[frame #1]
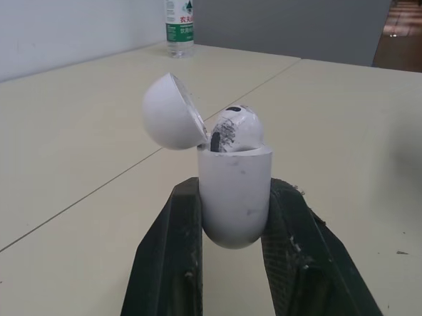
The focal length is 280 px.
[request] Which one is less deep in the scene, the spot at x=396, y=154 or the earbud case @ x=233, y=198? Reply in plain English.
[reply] the earbud case @ x=233, y=198
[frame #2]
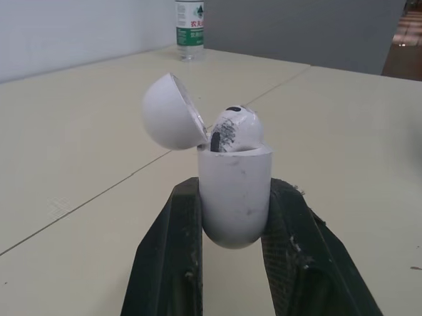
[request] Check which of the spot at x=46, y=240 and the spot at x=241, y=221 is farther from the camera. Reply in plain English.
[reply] The farther one is the spot at x=46, y=240.
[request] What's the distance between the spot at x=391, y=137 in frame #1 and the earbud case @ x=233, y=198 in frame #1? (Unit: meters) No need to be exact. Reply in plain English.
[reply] ~0.33 m
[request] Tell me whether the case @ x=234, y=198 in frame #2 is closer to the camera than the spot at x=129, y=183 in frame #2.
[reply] Yes.
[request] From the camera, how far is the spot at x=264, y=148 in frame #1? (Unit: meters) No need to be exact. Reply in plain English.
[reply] 0.07 m, roughly.
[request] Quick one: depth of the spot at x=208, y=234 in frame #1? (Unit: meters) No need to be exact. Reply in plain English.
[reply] 0.08 m or so.
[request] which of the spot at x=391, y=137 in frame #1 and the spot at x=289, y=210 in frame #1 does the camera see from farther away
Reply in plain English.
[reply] The spot at x=391, y=137 in frame #1 is more distant.
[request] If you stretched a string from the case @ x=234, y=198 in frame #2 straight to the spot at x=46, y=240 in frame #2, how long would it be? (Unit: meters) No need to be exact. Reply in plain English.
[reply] My estimate is 0.18 m.
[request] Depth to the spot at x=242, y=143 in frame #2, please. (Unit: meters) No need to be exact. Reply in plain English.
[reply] 0.07 m or so.
